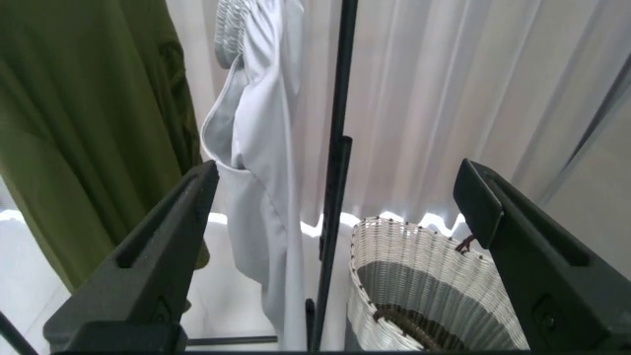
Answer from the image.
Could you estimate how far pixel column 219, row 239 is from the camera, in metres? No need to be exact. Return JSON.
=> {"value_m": 1.31}
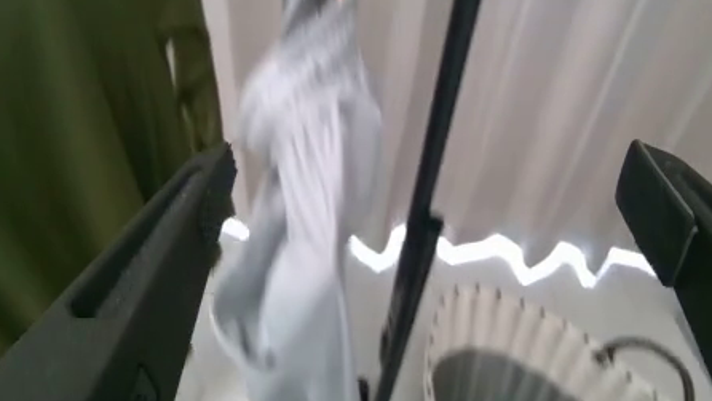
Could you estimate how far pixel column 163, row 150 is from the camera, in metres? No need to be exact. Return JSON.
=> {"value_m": 0.58}
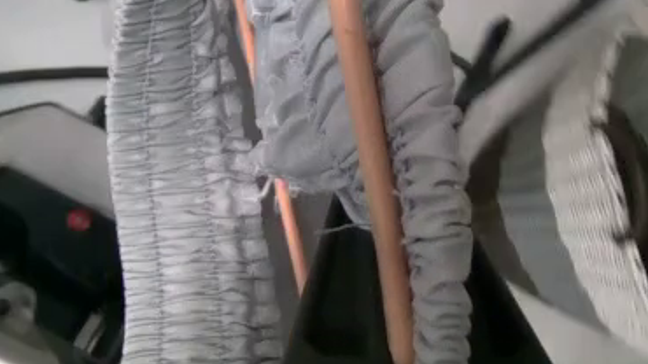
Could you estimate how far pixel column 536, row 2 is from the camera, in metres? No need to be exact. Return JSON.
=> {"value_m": 1.23}
